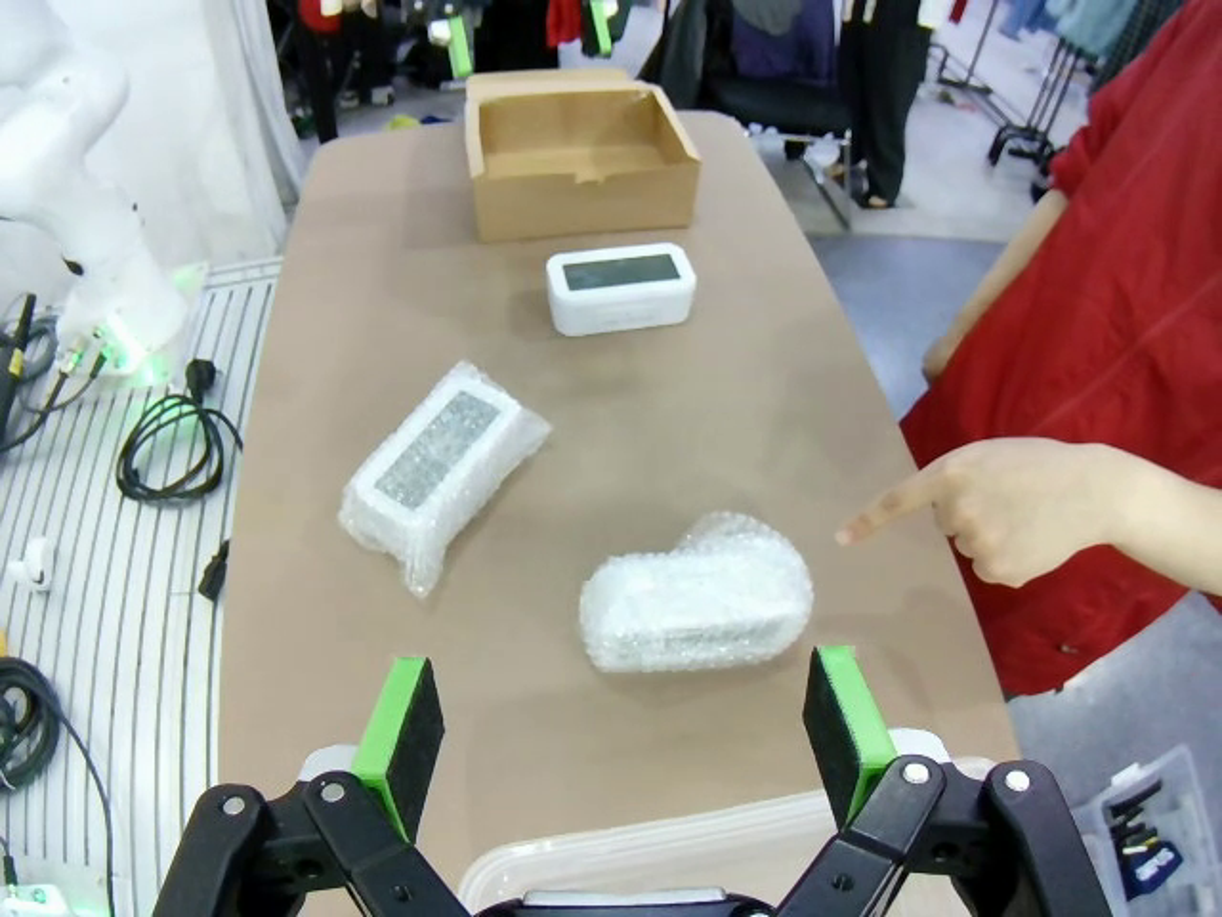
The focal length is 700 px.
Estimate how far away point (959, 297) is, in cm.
213.3
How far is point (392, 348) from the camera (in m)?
0.63
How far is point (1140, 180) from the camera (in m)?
0.41
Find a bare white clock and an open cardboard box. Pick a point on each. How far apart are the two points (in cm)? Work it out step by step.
Bare white clock: pixel (621, 287), depth ≈ 62.7 cm
Open cardboard box: pixel (577, 151), depth ≈ 82.7 cm
Difference in the image plane ≈ 24.5 cm
Depth difference = 82.7 - 62.7 = 20.0 cm
Distance = sqrt(difference in the image plane^2 + depth difference^2) = sqrt(24.5^2 + 20.0^2) = 31.6 cm
